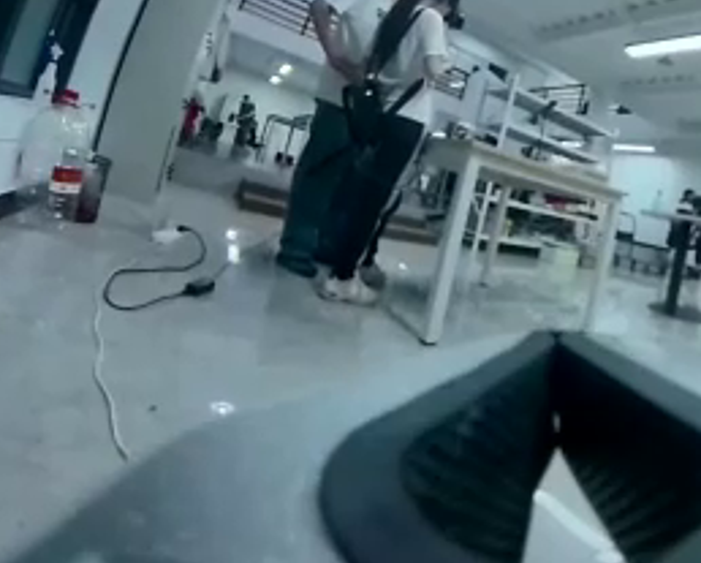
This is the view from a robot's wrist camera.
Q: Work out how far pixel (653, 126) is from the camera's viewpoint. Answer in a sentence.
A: Pixel (653, 126) sits about 344 centimeters away.
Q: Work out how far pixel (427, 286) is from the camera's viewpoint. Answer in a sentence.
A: Pixel (427, 286) sits about 224 centimeters away.
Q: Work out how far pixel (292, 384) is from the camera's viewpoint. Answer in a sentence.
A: Pixel (292, 384) sits about 110 centimeters away.
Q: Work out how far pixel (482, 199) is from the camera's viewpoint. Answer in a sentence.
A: Pixel (482, 199) sits about 372 centimeters away.
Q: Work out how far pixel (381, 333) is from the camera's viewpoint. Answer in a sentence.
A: Pixel (381, 333) sits about 153 centimeters away.
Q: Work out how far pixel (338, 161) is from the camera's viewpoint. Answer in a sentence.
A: Pixel (338, 161) sits about 182 centimeters away.
